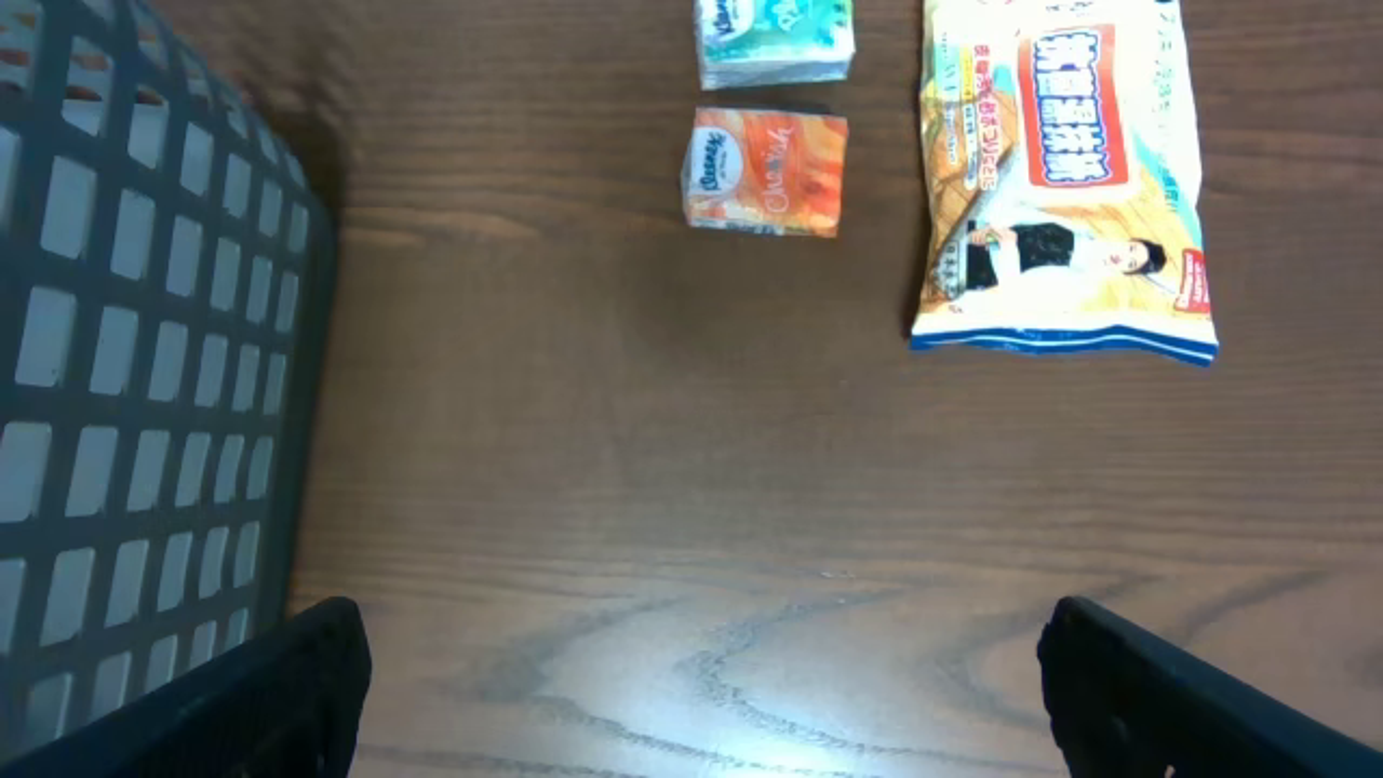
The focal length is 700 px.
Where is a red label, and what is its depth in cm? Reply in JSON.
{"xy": [1077, 158], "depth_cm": 31.0}
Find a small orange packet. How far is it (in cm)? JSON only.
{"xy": [766, 154], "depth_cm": 32.8}
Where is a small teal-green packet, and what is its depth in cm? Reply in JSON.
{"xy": [770, 42], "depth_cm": 33.3}
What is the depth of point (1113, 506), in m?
0.328
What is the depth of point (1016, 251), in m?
0.306
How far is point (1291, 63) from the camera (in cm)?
34.8
